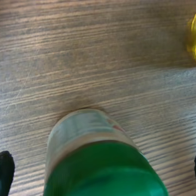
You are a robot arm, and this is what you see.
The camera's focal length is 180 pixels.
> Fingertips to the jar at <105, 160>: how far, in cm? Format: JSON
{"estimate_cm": 1.2}
